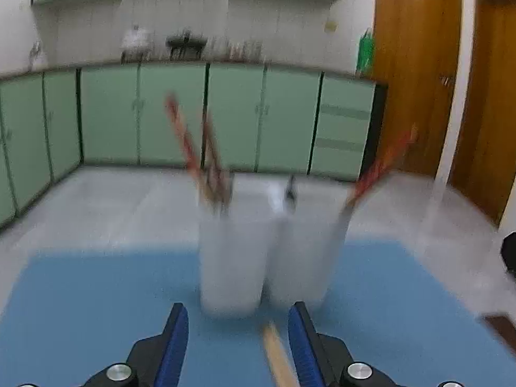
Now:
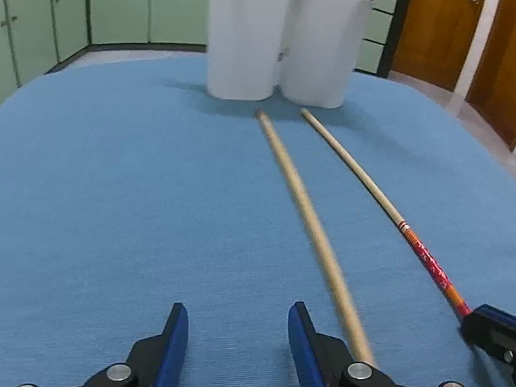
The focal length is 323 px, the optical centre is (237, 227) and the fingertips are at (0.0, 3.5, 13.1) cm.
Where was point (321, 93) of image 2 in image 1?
[306, 298]
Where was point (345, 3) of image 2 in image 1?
[327, 215]
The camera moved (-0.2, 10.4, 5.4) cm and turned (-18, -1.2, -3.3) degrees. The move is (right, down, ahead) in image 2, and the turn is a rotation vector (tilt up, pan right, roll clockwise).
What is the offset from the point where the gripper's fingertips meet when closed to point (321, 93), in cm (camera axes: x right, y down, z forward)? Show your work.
Match in image 1: (306, 298)
Lens distortion: too large to triangulate
Depth: about 29.0 cm
Right of the camera: about 8.3 cm
Down from the camera: about -13.2 cm
Offset = (right, down, depth) - fingertips = (8.3, -13.2, 29.0) - (0.0, 3.5, 13.1) = (8.3, -16.7, 15.9) cm
If I closed now, would that point be between the fingertips? no
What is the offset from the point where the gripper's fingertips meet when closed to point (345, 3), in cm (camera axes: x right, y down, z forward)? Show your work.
Match in image 1: (327, 215)
Lens distortion: too large to triangulate
Depth: about 21.5 cm
Right of the camera: about 9.2 cm
Down from the camera: about -19.1 cm
Offset = (right, down, depth) - fingertips = (9.2, -19.1, 21.5) - (0.0, 3.5, 13.1) = (9.2, -22.6, 8.4) cm
If I closed now, would that point be between the fingertips? no
